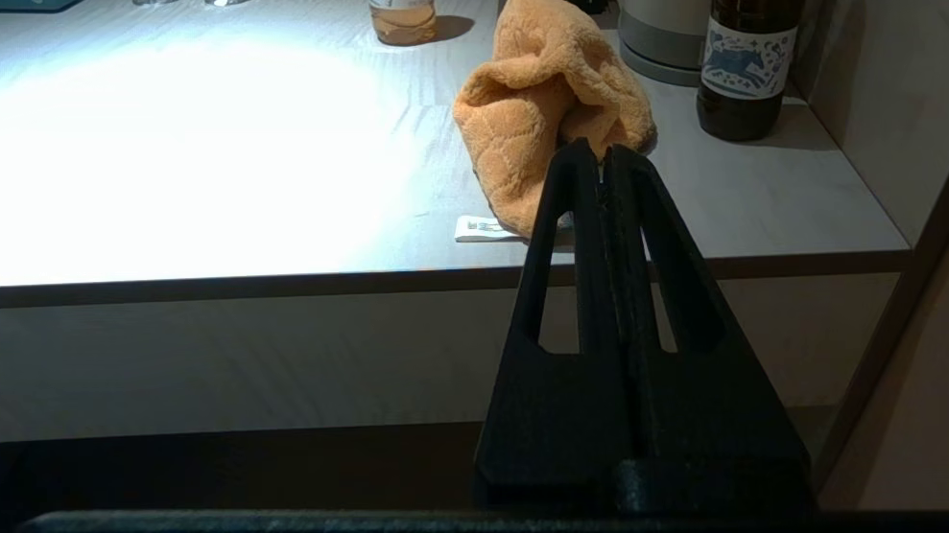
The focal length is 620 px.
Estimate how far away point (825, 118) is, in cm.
48.8
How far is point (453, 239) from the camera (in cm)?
40.1
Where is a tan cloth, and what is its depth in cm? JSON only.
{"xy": [556, 90], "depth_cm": 42.9}
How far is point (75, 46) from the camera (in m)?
0.646
